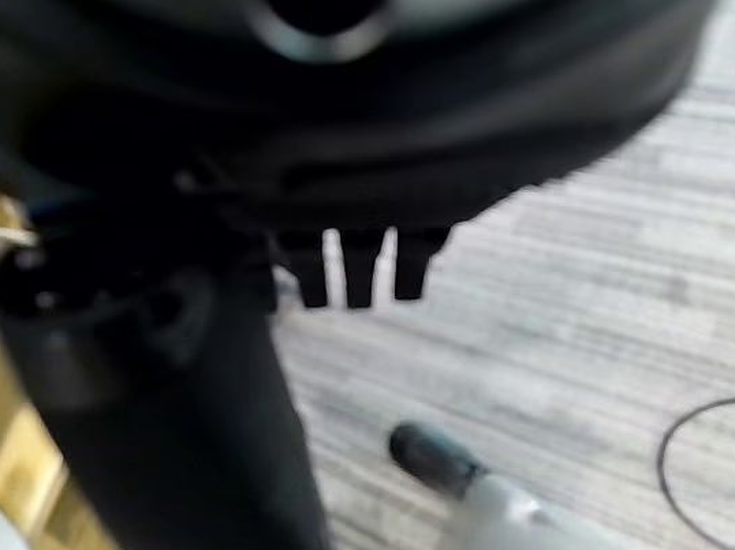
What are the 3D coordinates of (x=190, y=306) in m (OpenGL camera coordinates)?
(-0.030, -0.005, -0.067)

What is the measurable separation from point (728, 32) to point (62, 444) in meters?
0.806

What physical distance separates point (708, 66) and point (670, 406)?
1.452 ft

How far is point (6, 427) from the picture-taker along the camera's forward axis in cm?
36.0

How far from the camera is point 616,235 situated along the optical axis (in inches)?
20.91

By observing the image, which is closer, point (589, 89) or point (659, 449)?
point (589, 89)

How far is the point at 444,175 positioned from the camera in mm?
60

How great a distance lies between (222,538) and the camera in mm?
78

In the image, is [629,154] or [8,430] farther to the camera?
[629,154]

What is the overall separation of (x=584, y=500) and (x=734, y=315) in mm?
270

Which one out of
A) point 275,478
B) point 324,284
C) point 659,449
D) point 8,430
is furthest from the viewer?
point 659,449

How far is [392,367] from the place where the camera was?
1.819 ft

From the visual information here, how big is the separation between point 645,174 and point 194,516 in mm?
633

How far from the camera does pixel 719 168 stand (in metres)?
0.523

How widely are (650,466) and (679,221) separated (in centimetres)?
29.3

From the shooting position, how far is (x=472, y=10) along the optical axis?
4.6cm

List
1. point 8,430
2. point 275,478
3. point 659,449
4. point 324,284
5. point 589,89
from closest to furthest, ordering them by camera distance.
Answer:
point 589,89 → point 275,478 → point 324,284 → point 8,430 → point 659,449

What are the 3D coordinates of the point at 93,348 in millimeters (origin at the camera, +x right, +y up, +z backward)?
(-41, -11, -59)

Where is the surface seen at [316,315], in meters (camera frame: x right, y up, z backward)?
(-0.076, -0.062, -0.609)

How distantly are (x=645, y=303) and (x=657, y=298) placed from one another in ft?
0.049

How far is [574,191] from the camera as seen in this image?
1.843ft

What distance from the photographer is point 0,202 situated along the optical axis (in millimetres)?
439

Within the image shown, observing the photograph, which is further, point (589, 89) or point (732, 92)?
point (732, 92)
